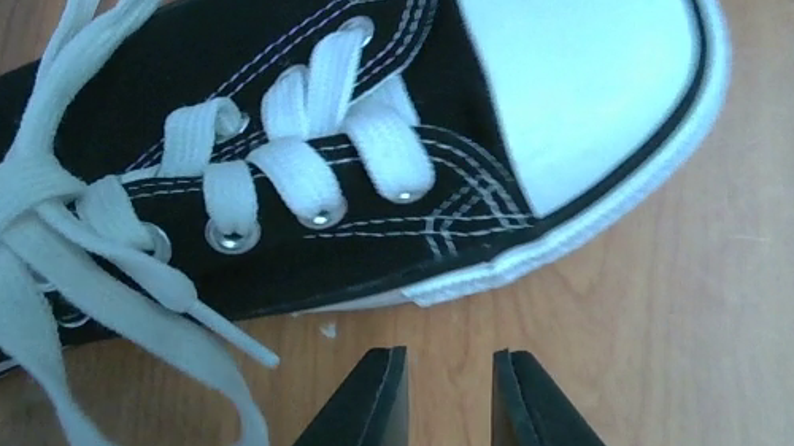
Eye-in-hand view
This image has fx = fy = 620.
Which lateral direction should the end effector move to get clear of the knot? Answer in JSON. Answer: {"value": "right"}
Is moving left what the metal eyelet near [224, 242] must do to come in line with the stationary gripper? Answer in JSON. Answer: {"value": false}
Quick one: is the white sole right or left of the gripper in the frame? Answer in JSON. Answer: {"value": "right"}
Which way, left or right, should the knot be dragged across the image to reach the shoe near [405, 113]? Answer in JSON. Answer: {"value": "right"}
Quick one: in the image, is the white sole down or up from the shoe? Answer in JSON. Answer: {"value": "down"}
